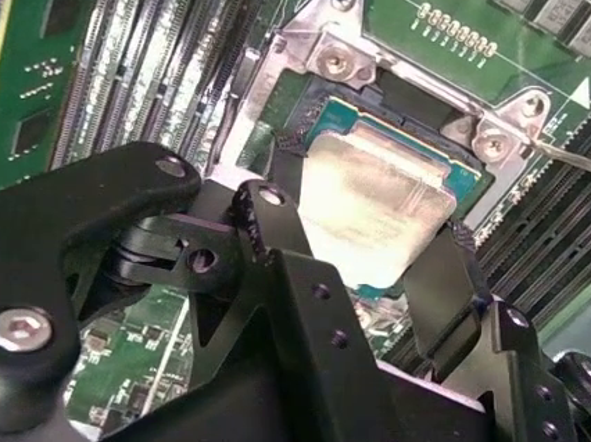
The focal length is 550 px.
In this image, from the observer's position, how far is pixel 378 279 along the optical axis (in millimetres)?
157

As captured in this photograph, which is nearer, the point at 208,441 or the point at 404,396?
the point at 208,441

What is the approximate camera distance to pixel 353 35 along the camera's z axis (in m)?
0.129

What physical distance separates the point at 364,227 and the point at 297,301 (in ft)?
0.232

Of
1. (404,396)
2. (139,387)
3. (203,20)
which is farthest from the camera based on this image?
(139,387)

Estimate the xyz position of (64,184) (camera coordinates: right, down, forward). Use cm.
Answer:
(-3.6, -0.6, 8.7)

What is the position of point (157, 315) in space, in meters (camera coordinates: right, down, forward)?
(-0.046, 0.032, 0.187)

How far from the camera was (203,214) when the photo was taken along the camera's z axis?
0.110 m

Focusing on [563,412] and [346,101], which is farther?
[346,101]

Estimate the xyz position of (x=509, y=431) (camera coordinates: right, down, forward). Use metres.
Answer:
(0.032, 0.032, 0.080)

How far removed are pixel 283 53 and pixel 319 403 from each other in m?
0.092

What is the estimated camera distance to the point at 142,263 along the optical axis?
0.100 meters

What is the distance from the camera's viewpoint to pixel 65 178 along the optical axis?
89mm

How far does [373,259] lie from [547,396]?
0.227 ft

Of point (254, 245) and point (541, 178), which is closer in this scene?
point (254, 245)

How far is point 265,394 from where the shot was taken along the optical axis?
72 millimetres

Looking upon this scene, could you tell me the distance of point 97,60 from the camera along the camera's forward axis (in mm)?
136

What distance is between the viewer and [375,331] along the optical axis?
184mm

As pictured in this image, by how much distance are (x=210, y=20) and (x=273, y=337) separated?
0.269ft

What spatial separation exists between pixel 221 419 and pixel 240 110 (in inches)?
3.65

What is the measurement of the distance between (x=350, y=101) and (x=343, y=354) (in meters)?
0.078

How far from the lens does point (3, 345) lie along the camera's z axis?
5.9 cm

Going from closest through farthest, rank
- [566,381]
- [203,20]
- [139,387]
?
[566,381]
[203,20]
[139,387]
